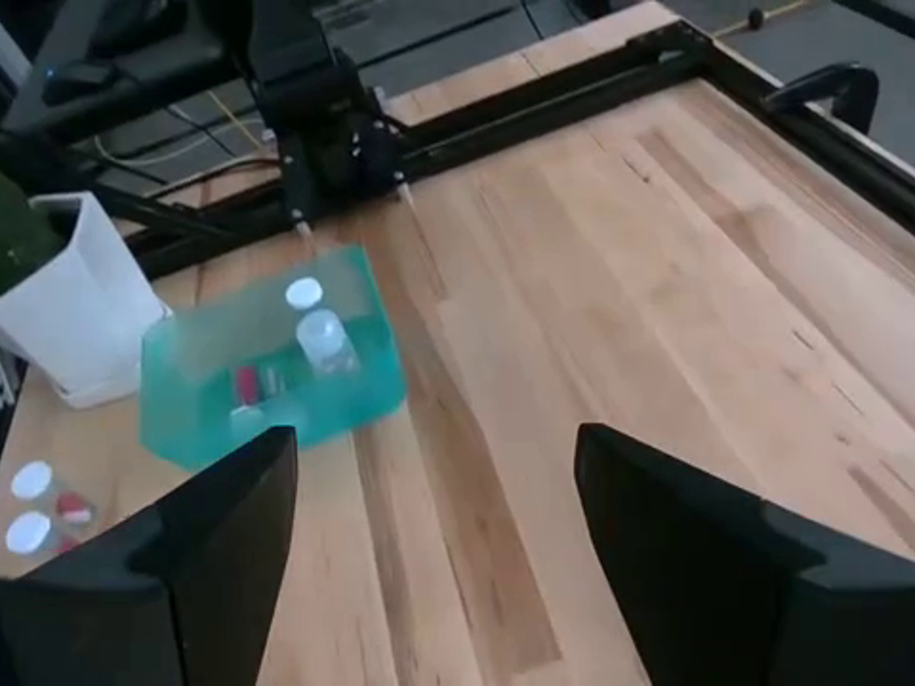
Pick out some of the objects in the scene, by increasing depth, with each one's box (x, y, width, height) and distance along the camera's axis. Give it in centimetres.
1. small bottle with white cap: [6, 511, 72, 45]; 39.0 cm
2. small bottle with white cap: [11, 461, 84, 65]; 41.7 cm
3. small bottle with white cap: [286, 276, 72, 99]; 42.4 cm
4. teal plastic container: [139, 246, 267, 225]; 50.6 cm

